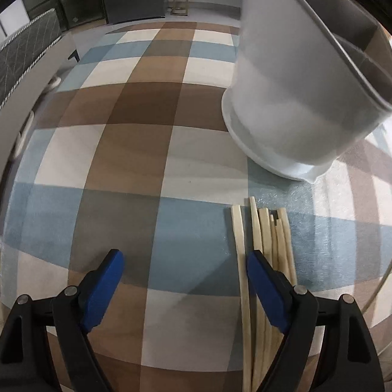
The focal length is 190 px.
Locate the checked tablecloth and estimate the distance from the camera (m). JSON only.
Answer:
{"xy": [131, 144], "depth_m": 0.141}

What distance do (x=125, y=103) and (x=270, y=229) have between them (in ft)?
0.558

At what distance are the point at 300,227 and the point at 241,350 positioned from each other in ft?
0.342

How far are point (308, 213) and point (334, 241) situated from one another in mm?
39

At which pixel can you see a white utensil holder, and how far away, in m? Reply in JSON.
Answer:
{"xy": [303, 115], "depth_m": 0.076}

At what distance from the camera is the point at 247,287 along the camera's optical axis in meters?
0.111

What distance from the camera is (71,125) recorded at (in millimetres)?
146

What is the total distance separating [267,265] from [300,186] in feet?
0.266

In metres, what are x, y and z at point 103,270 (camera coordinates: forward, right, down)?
(0.084, -0.049, 0.039)

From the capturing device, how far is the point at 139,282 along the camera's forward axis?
10.9cm

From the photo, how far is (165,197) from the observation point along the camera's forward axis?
0.129m

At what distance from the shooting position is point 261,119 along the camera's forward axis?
101 millimetres

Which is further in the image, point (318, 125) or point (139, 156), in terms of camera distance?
point (139, 156)

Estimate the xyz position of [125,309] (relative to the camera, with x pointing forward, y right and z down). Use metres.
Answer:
(0.102, -0.047, 0.076)

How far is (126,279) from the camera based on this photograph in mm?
109

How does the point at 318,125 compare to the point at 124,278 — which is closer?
the point at 318,125

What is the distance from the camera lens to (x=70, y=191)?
125mm

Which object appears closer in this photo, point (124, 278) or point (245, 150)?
point (124, 278)

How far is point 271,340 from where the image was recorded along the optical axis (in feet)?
0.317
